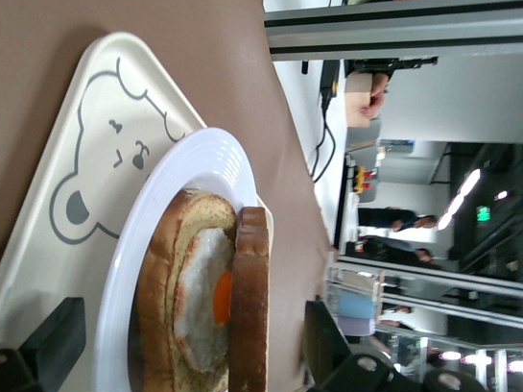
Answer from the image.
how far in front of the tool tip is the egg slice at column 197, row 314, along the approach about 5 centimeters
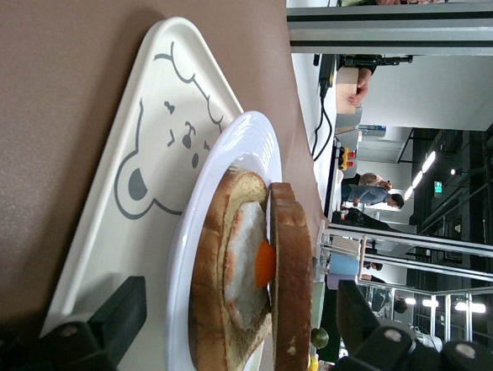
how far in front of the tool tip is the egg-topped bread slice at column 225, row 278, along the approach about 4 centimeters
